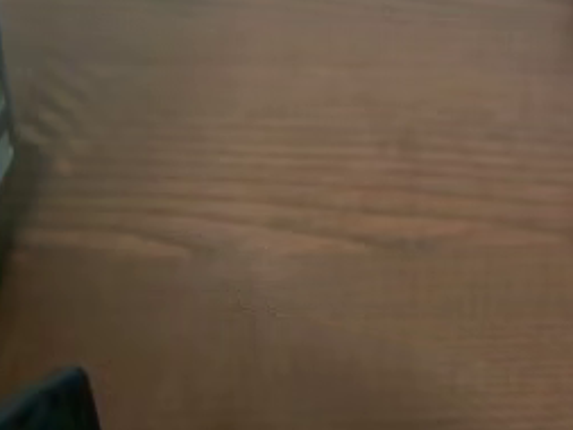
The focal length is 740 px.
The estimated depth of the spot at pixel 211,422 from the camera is 0.26 m.
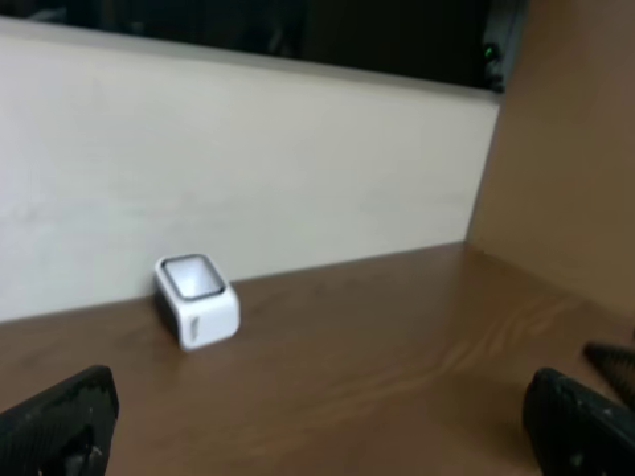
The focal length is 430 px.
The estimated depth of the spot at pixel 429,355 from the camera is 0.65 m.
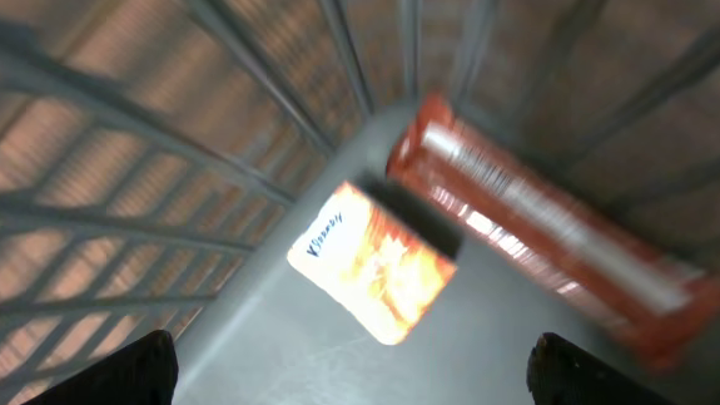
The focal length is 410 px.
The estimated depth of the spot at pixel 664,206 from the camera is 0.18 m.
